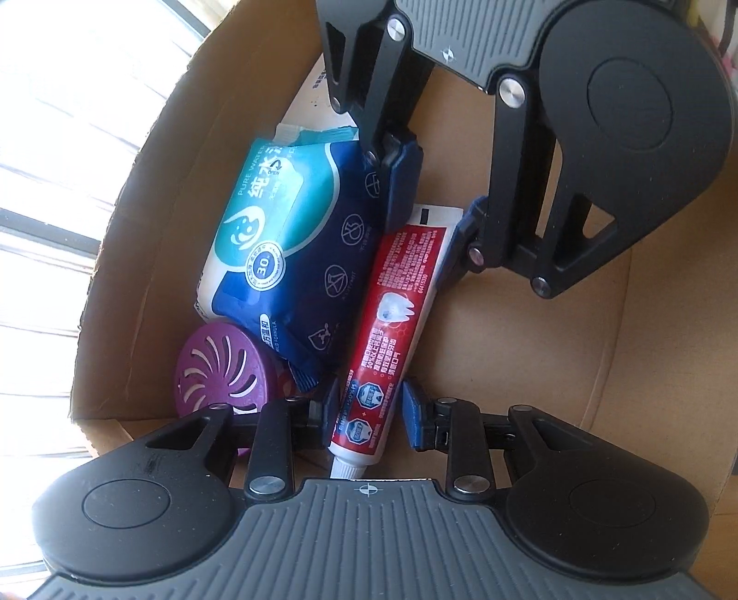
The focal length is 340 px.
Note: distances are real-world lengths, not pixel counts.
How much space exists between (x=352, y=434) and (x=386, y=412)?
0.055ft

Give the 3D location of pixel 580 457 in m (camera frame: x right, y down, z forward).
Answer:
(0.045, 0.034, 0.064)

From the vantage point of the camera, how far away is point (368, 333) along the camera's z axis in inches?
5.79

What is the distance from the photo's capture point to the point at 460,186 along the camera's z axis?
17.6cm

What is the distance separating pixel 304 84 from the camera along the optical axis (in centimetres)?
17.9

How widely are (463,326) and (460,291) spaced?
1.7 cm

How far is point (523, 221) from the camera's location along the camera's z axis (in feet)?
0.314

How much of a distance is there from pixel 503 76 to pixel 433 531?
0.089 meters

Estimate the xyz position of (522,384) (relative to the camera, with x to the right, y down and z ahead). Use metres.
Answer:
(0.067, 0.036, 0.150)

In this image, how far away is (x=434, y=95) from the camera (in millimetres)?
192

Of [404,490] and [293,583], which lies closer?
[293,583]

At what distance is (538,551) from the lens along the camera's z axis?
1.63 inches

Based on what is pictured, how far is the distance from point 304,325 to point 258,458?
73 millimetres

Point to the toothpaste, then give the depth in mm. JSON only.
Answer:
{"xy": [392, 323], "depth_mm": 145}

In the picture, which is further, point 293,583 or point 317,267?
point 317,267

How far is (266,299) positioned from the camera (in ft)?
0.425

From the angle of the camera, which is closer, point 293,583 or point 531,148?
point 293,583

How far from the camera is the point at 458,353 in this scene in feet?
0.534
